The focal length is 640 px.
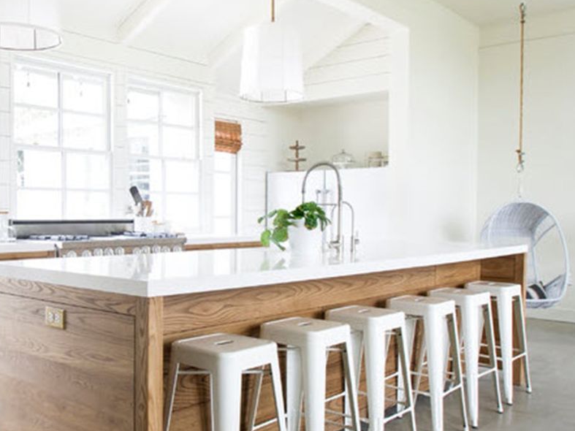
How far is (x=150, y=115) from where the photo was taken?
6.23m

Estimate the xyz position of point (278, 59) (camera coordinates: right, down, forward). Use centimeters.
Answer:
(-8, -109, 457)

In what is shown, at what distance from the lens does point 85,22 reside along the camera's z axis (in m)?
5.27

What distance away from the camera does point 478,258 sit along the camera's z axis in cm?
414

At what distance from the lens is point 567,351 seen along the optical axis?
5.80m

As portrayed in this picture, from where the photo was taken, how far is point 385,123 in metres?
8.18

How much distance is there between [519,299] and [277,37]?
237 centimetres

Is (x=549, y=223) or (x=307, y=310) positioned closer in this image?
(x=307, y=310)

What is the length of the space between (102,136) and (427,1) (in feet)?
11.2

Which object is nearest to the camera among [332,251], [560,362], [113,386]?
[113,386]

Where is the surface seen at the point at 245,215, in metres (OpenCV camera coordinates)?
(-0.51, 0.01, 7.50)

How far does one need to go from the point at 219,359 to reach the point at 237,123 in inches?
215

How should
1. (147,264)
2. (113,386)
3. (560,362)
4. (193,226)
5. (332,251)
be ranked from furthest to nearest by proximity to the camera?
(193,226), (560,362), (332,251), (147,264), (113,386)

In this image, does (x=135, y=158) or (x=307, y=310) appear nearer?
(x=307, y=310)

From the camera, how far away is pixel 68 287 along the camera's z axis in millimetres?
2092

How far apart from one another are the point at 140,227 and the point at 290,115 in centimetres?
346

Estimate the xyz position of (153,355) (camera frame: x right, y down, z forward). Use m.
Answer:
(-0.41, 0.42, 1.88)

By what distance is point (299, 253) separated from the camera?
3.17 meters

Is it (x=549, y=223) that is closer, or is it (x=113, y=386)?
(x=113, y=386)

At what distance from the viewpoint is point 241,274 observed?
7.33 feet

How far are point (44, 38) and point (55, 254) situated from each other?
1.46 meters

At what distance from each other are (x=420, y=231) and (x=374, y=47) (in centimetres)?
221

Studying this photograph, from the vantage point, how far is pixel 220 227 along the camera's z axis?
7.31 metres
